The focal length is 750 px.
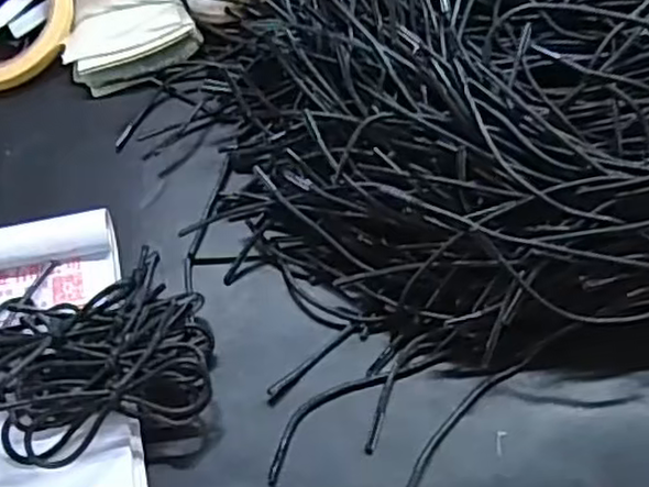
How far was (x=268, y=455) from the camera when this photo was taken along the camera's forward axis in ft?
0.998

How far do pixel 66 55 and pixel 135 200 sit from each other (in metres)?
0.097

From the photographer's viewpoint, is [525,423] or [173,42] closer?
[525,423]

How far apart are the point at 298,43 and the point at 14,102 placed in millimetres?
163

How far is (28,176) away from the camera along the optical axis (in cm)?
37.7

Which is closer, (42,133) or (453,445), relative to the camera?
(453,445)

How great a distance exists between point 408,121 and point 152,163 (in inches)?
5.27

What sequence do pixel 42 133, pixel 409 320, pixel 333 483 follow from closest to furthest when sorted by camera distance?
pixel 333 483 < pixel 409 320 < pixel 42 133

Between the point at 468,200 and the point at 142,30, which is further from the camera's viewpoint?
the point at 142,30

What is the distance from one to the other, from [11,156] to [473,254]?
0.239m

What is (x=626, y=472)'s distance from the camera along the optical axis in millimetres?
300

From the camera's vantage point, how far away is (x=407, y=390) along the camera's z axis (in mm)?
317

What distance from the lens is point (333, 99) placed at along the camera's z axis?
1.165 ft

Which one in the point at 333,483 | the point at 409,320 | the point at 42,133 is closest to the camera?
the point at 333,483

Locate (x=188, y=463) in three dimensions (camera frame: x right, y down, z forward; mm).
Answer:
(-55, 89, 303)

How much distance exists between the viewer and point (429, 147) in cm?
32.5

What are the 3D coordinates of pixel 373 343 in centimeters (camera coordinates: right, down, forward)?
(2.1, 4.4, 33.2)

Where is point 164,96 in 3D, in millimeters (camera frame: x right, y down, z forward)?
(-86, -79, 399)

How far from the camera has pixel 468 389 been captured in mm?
320

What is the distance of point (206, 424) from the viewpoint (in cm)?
31.1

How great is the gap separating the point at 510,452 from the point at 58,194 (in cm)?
24.4

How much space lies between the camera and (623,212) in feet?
1.007
